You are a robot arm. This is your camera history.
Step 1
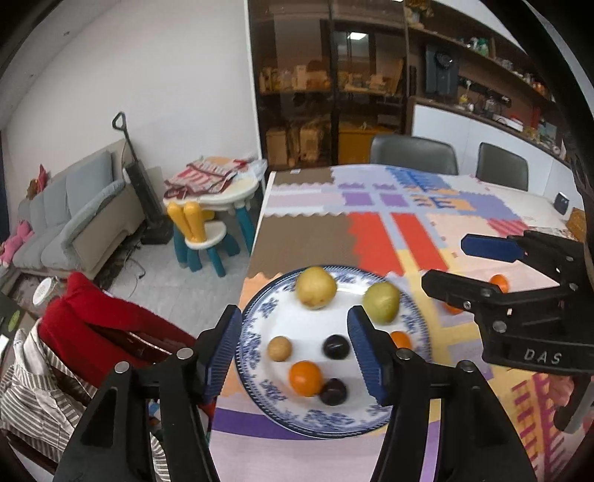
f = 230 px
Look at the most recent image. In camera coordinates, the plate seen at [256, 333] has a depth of 9.5 in.
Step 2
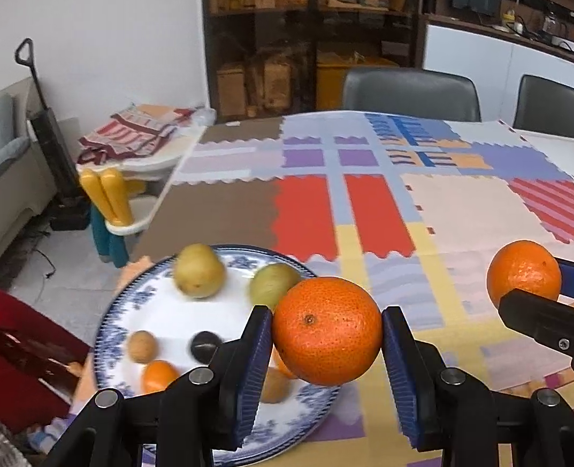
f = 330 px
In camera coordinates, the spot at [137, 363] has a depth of 9.3 in.
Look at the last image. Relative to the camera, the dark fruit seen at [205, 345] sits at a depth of 9.2 in.
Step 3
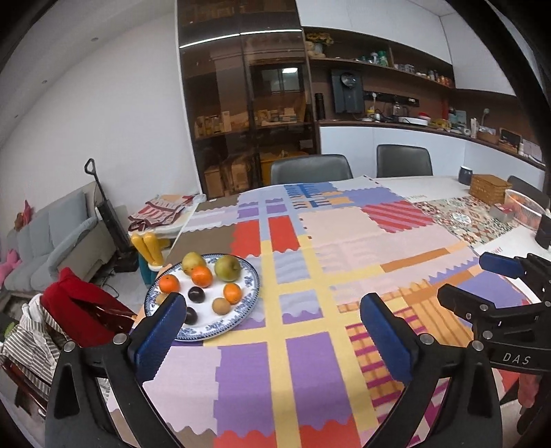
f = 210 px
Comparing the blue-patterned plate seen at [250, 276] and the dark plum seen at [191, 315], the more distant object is the blue-patterned plate.
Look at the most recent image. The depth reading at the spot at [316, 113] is 54.1 in.
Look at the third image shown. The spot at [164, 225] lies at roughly 50.0 in from the camera.
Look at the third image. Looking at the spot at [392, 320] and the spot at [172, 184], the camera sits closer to the spot at [392, 320].
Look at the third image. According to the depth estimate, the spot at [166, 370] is 8.9 in from the camera.
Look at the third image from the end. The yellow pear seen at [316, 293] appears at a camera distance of 9.8 in.
